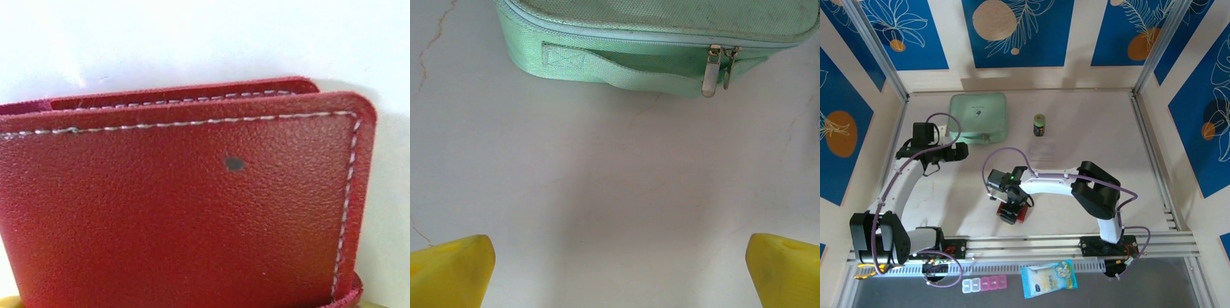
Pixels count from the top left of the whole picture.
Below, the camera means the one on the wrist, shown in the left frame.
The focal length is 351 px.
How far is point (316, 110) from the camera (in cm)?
5.6
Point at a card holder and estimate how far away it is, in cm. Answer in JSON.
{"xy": [169, 216], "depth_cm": 6.3}
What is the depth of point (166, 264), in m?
0.067
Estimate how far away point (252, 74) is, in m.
0.073
